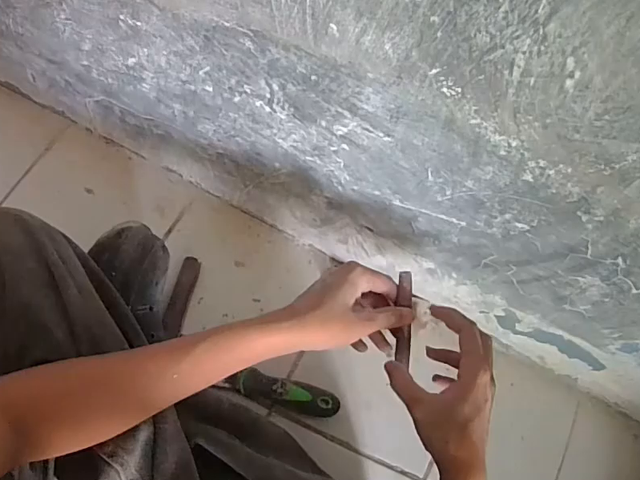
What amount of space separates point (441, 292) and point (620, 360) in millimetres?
260

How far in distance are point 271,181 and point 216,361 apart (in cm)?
23.7

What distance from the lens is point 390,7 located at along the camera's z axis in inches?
11.21

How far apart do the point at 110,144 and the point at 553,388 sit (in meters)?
0.694

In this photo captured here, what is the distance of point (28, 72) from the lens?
0.527 metres

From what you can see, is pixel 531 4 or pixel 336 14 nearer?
pixel 531 4

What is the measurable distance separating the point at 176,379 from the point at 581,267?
0.367 m

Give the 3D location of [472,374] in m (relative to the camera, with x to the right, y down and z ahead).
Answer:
(0.120, 0.102, 0.357)

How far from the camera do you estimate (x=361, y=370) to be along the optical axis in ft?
1.807

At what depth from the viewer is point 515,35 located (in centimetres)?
26.5

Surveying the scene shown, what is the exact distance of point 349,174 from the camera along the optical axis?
0.455 meters

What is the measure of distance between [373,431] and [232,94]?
0.392 metres

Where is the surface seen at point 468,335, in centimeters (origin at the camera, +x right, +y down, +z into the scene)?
(12.2, 7.6, 38.3)

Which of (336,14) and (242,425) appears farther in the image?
(242,425)

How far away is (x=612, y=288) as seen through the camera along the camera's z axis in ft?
1.391

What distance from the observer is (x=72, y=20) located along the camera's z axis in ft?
1.340

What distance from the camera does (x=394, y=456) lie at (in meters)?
0.534

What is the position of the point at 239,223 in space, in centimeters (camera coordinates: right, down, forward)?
(-9.8, -2.0, 59.6)

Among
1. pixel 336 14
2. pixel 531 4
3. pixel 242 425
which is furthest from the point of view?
pixel 242 425

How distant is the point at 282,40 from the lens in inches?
13.55

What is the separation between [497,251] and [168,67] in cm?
35.7

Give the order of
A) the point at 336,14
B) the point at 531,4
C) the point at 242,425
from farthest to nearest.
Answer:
the point at 242,425, the point at 336,14, the point at 531,4

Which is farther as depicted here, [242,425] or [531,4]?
[242,425]
